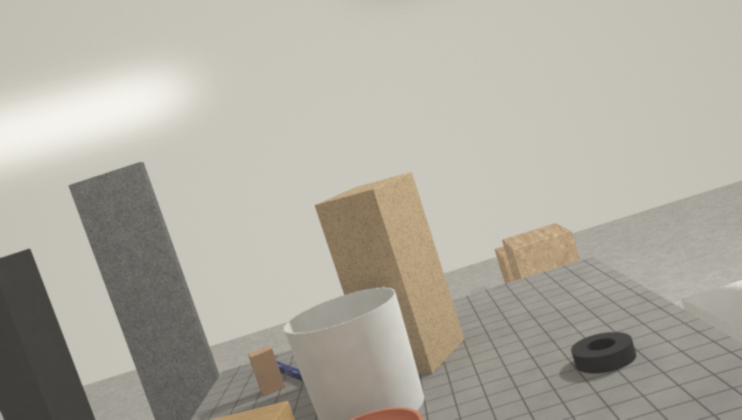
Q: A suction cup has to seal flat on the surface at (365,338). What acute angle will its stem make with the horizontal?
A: 2°.
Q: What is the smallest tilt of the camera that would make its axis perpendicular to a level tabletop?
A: 84°.
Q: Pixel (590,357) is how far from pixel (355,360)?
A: 25.4 cm.
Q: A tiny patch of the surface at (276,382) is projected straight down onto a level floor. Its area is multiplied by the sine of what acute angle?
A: 0°.
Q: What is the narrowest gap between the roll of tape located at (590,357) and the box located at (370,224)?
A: 19.1 cm.
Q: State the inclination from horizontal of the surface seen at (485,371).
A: 0°.
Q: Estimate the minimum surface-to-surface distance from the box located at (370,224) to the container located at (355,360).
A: 2.5 cm.
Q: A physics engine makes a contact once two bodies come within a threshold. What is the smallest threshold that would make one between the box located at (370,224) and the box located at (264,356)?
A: 15.7 cm.
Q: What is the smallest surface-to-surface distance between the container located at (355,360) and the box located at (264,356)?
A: 16.8 cm.
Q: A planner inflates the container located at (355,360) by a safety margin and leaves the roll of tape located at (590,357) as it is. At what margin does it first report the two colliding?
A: 17.9 cm.
